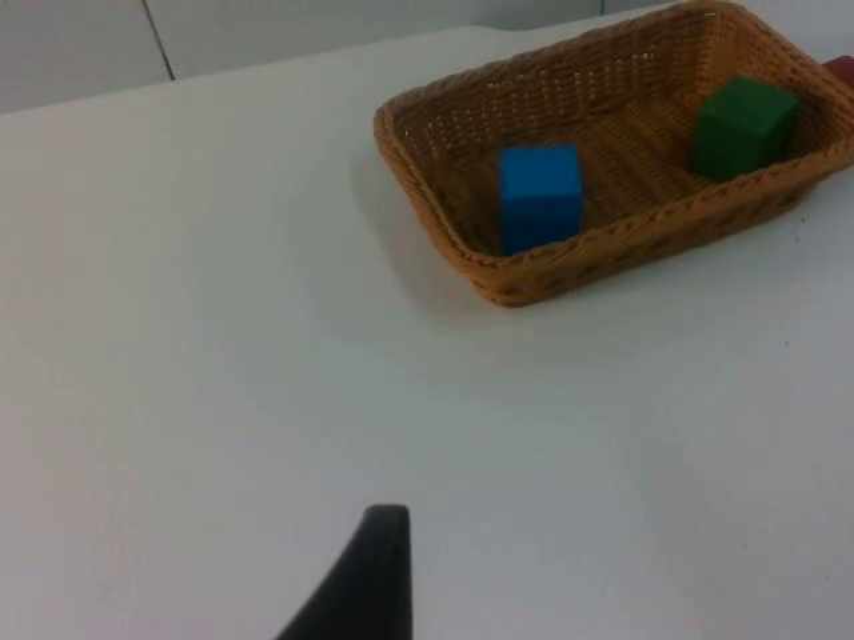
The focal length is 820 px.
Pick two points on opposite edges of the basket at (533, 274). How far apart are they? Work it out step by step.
Actual span ≈ 29.3 cm
Opposite edges: (418, 215), (828, 73)
Span in the image = √((828 - 418)² + (215 - 73)²) = 434 px
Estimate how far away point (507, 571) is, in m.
0.412
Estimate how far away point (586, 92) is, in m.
0.612
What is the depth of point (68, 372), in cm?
51.8
